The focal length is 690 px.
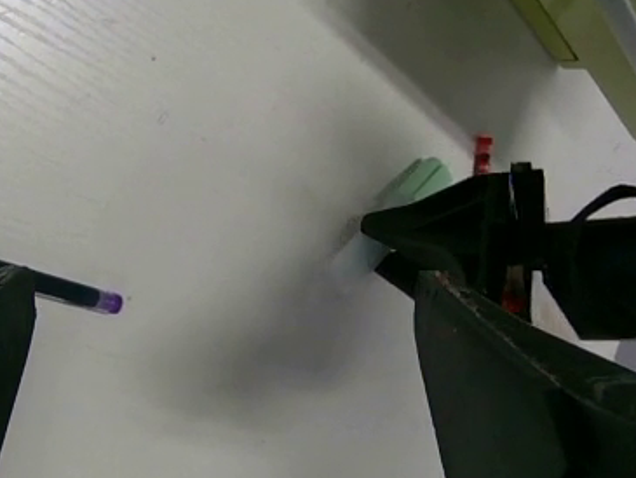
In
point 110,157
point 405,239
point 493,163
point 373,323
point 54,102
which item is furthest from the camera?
point 493,163

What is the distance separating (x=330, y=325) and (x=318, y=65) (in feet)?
0.508

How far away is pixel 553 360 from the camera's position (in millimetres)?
98

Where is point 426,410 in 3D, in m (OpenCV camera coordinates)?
(0.078, 0.126, 0.522)

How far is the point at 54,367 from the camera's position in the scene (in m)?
0.291

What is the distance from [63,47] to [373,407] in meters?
0.314

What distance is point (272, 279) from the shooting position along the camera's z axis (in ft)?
1.238

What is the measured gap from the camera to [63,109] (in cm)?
27.0

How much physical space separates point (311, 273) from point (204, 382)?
8.9cm

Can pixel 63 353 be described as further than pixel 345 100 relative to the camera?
No

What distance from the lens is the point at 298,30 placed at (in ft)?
1.165

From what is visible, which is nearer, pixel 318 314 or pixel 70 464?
pixel 70 464

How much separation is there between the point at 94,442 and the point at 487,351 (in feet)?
0.840

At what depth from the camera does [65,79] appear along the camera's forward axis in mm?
267

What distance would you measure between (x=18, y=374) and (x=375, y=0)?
1.046 feet

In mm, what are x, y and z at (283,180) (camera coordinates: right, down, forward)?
(-19, -32, 368)

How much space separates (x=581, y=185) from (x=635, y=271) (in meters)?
0.357

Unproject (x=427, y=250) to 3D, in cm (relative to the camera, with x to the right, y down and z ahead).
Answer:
(5.5, 0.5, 35.6)

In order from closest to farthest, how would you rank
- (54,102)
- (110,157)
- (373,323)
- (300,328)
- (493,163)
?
(54,102) < (110,157) < (300,328) < (373,323) < (493,163)

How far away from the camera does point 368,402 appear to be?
0.467 m

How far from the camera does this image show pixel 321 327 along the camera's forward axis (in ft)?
1.363

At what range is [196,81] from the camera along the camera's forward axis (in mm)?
314

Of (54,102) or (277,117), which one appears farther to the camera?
(277,117)
